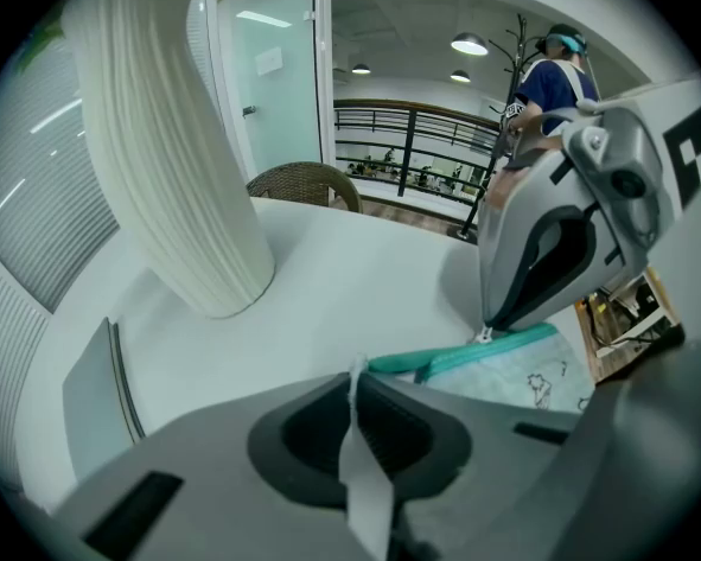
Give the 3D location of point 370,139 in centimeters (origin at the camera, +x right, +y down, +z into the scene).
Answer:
(26.6, -194.8, 210.6)

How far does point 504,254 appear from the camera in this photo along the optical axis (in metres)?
0.081

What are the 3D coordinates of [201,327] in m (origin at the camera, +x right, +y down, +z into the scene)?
(-0.127, 0.039, 0.125)

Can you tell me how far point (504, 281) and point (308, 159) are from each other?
1881 mm

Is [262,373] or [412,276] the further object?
[412,276]

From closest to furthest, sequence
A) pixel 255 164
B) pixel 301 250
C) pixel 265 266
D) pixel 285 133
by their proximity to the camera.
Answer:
pixel 265 266, pixel 301 250, pixel 285 133, pixel 255 164

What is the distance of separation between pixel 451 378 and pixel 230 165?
7.12 inches

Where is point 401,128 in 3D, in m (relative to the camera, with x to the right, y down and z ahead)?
(0.644, -1.971, 1.879)

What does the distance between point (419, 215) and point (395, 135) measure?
52.46 inches

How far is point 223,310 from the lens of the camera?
12.3 centimetres

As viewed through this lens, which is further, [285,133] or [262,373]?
[285,133]

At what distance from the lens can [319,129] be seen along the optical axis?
131.2 cm

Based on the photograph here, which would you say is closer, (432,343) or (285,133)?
(432,343)

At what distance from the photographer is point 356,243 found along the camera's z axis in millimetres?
185

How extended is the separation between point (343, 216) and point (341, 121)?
2902mm

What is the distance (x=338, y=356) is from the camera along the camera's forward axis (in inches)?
4.47

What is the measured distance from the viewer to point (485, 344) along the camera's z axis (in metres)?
0.094

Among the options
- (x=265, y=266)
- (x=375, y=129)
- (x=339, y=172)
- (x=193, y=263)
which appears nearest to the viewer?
(x=193, y=263)

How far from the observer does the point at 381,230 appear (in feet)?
0.657

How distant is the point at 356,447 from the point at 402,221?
168.0 cm

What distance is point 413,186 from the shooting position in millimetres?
1693

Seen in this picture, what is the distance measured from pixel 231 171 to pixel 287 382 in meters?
0.139

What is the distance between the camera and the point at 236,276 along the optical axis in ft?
0.376
